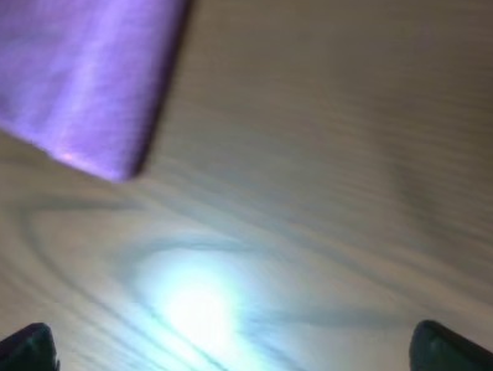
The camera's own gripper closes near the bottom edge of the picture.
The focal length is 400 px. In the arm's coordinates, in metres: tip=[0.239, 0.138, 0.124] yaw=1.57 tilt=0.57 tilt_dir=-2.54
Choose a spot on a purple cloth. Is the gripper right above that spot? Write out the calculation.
Purple cloth: at (41, 55)
Spot straight below the gripper: (312, 277)
Gap right in the picture ≈ -0.194 m
Gap up in the picture ≈ 0.150 m
Picture right, in the arm's axes = (cos(yaw), sin(yaw)) = (cos(1.57), sin(1.57)) = (0.001, 1.000)
Picture up, in the arm's axes = (-sin(yaw), cos(yaw)) = (-1.000, 0.001)
Move = gap right × picture right + gap up × picture up = -0.194 × (0.001, 1.000) + 0.150 × (-1.000, 0.001) = (-0.150, -0.194) m
New position = tip + move = (0.239, 0.138) + (-0.150, -0.194) = (0.089, -0.056) m
Length of the move = √((-0.150)² + (-0.194)²) = 0.245 m
Lined up (within 0.02 m)? 0.245 ≥ 0.02, so no
